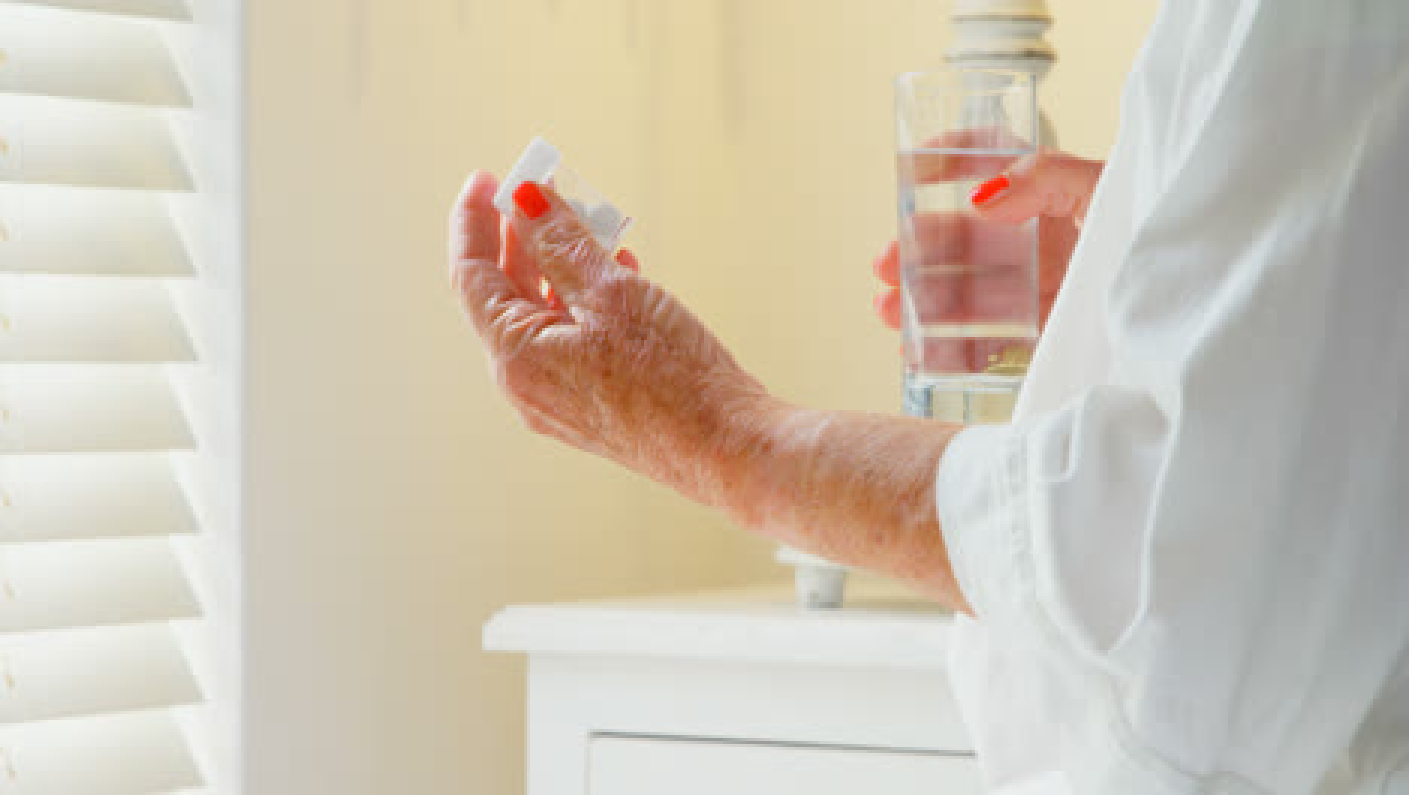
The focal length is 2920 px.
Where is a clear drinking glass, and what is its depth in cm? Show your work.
Location: (964, 245)
Edges: (961, 70), (967, 420)
Span in the image = sqrt((967 - 961)**2 + (420 - 70)**2) = 350 px
Physical span ~ 14.5 cm
Depth = focal length * physical span / span in the image = 2920 * 14.5 / 350 = 121.0 cm
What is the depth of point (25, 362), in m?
1.25
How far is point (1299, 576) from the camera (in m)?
0.84
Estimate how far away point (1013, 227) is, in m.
1.22
